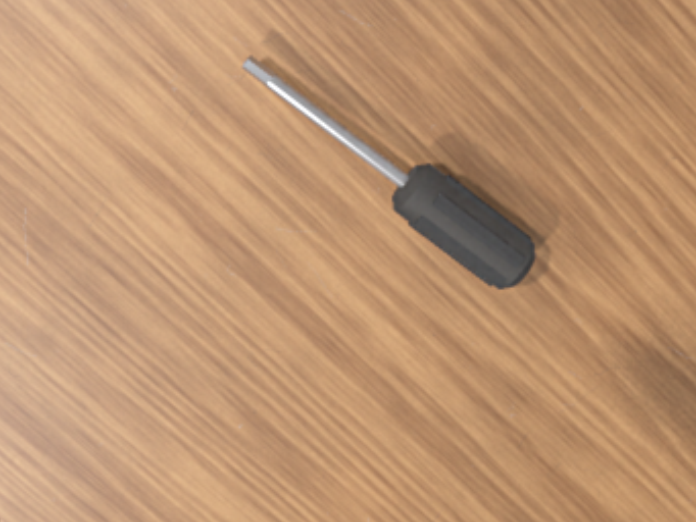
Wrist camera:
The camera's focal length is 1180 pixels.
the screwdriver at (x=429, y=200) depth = 38.6 centimetres.
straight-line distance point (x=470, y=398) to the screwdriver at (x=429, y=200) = 8.4 centimetres.
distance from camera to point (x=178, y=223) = 41.1 centimetres.
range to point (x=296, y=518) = 44.4 centimetres.
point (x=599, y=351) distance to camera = 42.2 centimetres.
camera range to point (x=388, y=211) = 40.8 centimetres.
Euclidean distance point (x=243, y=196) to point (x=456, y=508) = 14.1 centimetres.
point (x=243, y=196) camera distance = 40.8 centimetres.
